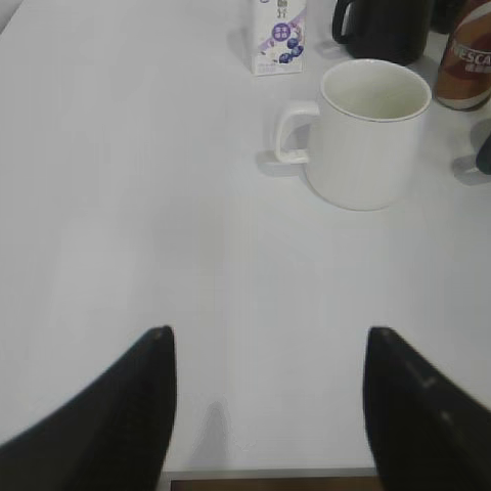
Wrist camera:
**What is the depth gap between the gripper fingertips and the cup located at <358, 159>, along the approach direction only? Report lengths in cm. A rough figure will do. Say it as you would aloud.**
twenty-seven centimetres

**how much do we shift the wrist sideways to center the fingers on the cup located at <358, 159>
Report lengths in cm. A rough figure will do. Say it as you would aloud.**
seven centimetres to the right

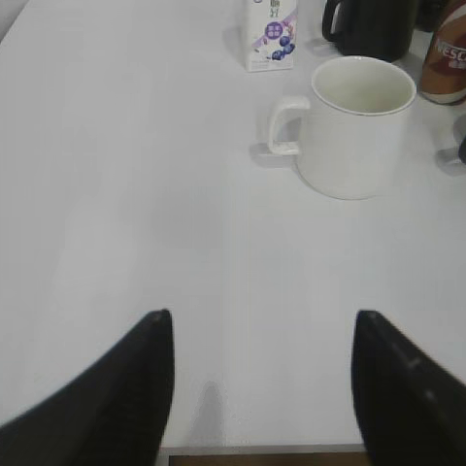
**What is the depth gap between the gripper fingertips and the cup located at <349, 146>, along the approach direction only? Report lengths in cm. A rough figure will do. Say it as you would aloud.**
twenty-seven centimetres

**how much do we shift the wrist sideways to center the fingers on the cup located at <349, 146>
Report lengths in cm. A rough figure will do. Say it as you would aloud.**
seven centimetres to the right

